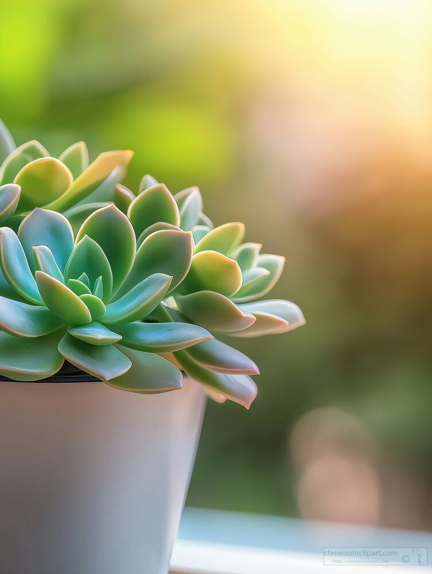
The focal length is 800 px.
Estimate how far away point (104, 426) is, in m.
0.301
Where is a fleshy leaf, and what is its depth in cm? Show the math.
Position in the image: (161, 336)
Endpoints: (119, 333), (211, 337)
Size in the image = sqrt((211 - 119)**2 + (337 - 333)**2) = 92 px
Physical size ~ 3.4 cm
Depth = focal length * physical size / size in the image = 800 * 3.4 / 92 = 29.6 cm
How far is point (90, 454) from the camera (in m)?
0.300
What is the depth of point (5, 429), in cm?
29.2
